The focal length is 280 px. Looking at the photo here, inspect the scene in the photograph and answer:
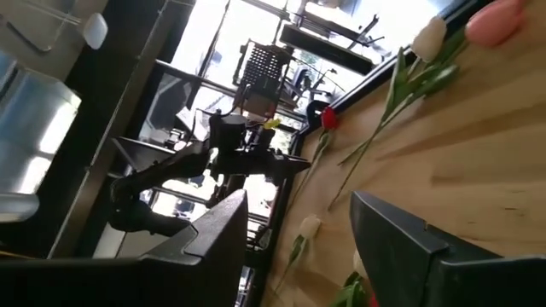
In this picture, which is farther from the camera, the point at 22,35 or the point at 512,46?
the point at 22,35

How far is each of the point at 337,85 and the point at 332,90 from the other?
144mm

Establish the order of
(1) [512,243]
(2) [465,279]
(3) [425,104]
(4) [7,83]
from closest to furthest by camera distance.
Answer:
1. (2) [465,279]
2. (1) [512,243]
3. (3) [425,104]
4. (4) [7,83]

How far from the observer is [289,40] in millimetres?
2379

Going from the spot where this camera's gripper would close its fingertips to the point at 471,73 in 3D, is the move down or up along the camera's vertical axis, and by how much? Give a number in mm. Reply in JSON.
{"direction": "up", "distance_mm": 100}

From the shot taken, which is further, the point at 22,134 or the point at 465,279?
the point at 22,134

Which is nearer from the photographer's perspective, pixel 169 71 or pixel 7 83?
pixel 7 83

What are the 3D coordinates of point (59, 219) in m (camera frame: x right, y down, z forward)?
(-2.611, 0.780, 3.262)

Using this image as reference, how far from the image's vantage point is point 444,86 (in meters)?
0.31

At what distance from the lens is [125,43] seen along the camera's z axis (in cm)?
361.9

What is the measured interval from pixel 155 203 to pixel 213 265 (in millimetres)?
3819

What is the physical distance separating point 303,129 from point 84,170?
3.57 meters

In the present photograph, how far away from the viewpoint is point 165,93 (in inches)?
149.41

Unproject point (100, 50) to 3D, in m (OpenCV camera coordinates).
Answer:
(-2.295, -1.327, 3.527)

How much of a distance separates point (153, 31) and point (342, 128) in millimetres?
4007

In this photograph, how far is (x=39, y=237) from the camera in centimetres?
319.3

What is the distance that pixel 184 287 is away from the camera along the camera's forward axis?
0.154 feet

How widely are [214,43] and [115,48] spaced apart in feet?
4.29

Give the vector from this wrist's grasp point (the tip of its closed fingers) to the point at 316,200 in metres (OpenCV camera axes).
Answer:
(0.068, 0.078, 0.460)

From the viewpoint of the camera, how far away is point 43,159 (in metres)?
2.78

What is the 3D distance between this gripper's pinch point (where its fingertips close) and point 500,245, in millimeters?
183

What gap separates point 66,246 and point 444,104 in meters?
4.17

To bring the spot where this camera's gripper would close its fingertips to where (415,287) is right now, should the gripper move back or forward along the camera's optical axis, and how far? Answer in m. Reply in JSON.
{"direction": "back", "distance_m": 0.044}

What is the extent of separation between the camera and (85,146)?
3.40m

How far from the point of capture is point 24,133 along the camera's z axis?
7.993 ft

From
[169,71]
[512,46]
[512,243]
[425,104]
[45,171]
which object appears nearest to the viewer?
[512,243]

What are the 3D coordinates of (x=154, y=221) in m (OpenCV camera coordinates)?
(-0.299, 0.162, 0.666)
